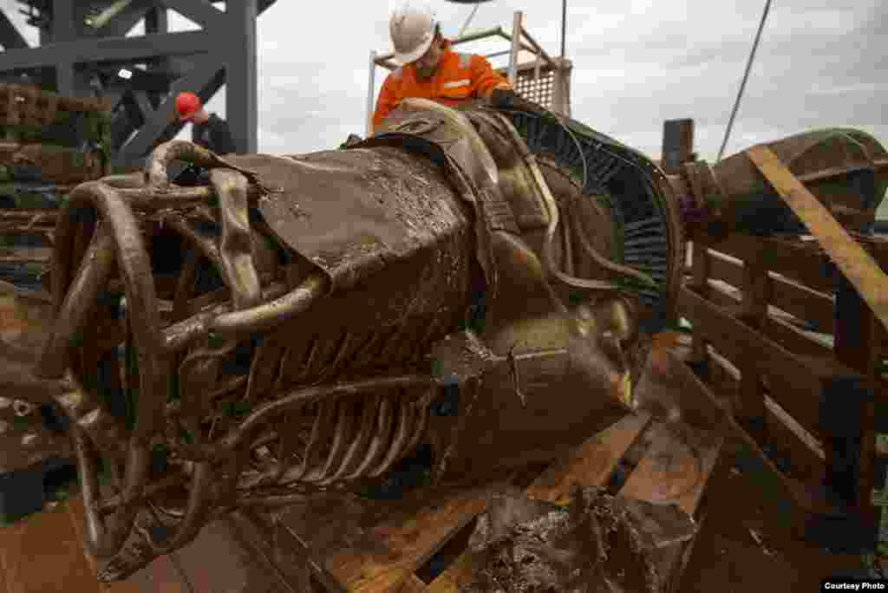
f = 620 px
Pick the farther one: the orange coverall jacket at (x=442, y=84) or point (x=470, y=492). Answer: The orange coverall jacket at (x=442, y=84), by depth.
Which one's nearer, the wooden plank at (x=865, y=362) or the wooden slat at (x=760, y=356)? Answer: The wooden plank is in front.
What distance is point (x=864, y=475) from the camera at (feet)? Answer: Around 5.7 feet.
